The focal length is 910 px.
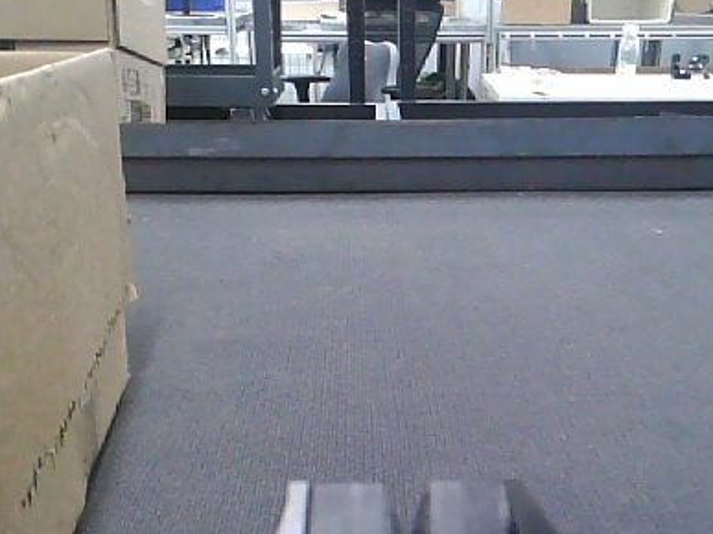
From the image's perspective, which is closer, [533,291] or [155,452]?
[155,452]

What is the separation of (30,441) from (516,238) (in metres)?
0.585

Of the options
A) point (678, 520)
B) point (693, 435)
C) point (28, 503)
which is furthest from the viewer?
point (693, 435)

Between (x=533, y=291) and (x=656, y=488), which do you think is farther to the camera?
(x=533, y=291)

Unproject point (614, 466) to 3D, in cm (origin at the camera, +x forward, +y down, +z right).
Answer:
(44.7, 10.0, 12.9)

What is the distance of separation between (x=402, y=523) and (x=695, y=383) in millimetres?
222

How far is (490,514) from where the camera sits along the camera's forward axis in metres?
0.101

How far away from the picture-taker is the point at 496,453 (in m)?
0.462

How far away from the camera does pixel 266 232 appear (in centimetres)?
86.5

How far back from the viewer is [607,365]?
1.857 feet

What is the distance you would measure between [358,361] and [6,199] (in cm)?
30.4

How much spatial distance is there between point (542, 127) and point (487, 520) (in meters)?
0.946

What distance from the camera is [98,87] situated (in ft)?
1.562

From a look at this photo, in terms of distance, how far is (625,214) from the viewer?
90.8cm

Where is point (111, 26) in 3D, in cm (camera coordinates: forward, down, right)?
(105.2, -27.0, -27.5)

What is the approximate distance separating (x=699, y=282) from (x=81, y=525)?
50.6 cm

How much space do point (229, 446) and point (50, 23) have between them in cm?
73.0

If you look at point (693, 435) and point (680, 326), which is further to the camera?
point (680, 326)

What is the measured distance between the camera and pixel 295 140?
1.010m

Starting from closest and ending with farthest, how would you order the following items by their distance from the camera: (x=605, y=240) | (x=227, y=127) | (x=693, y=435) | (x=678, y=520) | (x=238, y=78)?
(x=678, y=520) < (x=693, y=435) < (x=605, y=240) < (x=227, y=127) < (x=238, y=78)

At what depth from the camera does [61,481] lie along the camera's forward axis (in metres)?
0.369

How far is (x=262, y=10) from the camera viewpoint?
170.7 centimetres

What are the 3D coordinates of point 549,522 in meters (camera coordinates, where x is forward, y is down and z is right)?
(0.100, 0.029, 0.022)
